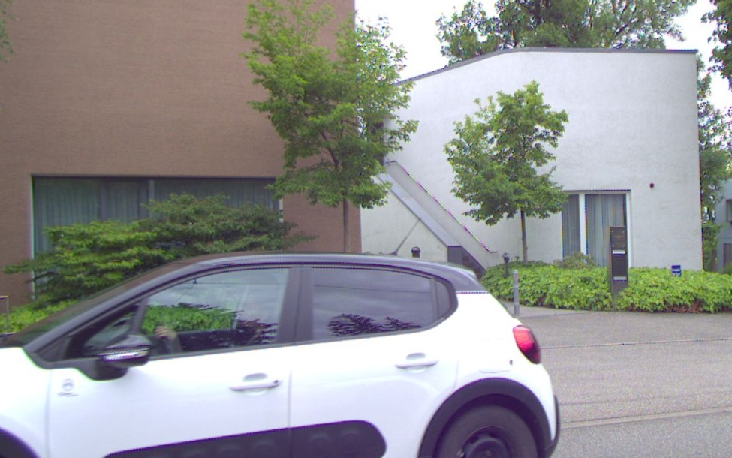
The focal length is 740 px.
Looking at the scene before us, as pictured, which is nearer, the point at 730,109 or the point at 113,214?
the point at 113,214

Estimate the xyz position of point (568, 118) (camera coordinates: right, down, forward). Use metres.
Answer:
(6.28, -3.29, 22.33)

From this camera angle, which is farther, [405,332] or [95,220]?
[95,220]

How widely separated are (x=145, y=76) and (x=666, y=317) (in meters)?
11.3

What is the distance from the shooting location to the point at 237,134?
15.8 metres

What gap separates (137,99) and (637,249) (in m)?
15.0

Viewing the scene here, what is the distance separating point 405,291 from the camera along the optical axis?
4101 mm

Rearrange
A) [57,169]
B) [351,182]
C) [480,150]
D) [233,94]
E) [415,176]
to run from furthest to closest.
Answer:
1. [415,176]
2. [480,150]
3. [233,94]
4. [57,169]
5. [351,182]

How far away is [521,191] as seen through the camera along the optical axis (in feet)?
60.6

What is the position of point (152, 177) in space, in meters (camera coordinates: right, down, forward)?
(-4.32, -1.01, 15.79)

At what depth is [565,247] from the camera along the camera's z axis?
2266cm

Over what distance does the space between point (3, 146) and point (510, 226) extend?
13.7 meters

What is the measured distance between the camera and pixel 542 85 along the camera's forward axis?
22267 millimetres

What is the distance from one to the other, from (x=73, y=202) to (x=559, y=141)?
13719mm

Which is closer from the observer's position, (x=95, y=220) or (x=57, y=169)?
(x=95, y=220)

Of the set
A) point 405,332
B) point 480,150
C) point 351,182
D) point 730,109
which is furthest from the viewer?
point 730,109

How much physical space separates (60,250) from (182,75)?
15.3 ft

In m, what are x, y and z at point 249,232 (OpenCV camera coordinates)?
(-2.10, 0.06, 13.95)

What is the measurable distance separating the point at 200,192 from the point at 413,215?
873 cm

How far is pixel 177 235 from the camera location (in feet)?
44.6

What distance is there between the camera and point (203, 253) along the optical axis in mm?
13336

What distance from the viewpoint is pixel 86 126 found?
49.2 ft

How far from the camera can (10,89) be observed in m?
14.7
